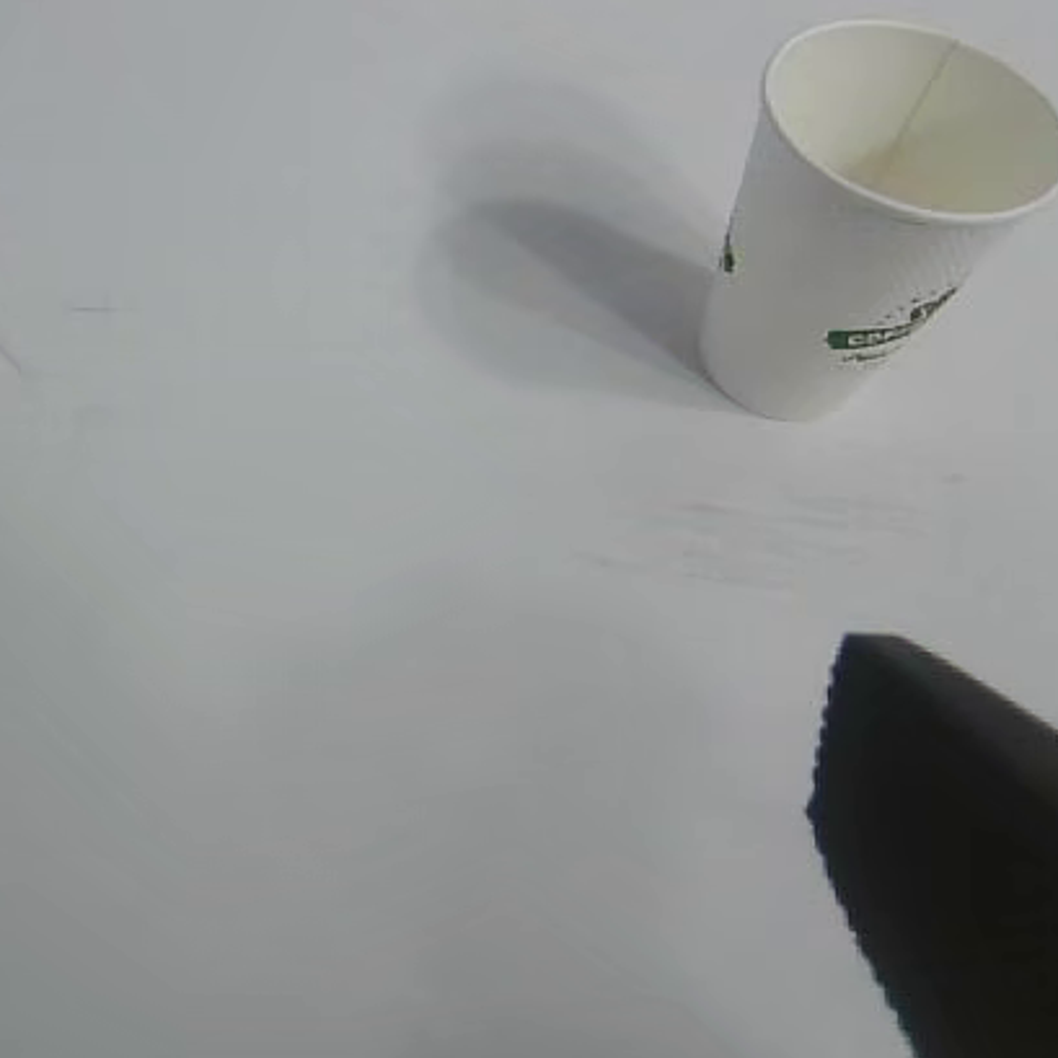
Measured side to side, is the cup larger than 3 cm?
yes
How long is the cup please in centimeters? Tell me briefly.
Around 12.9 cm long.
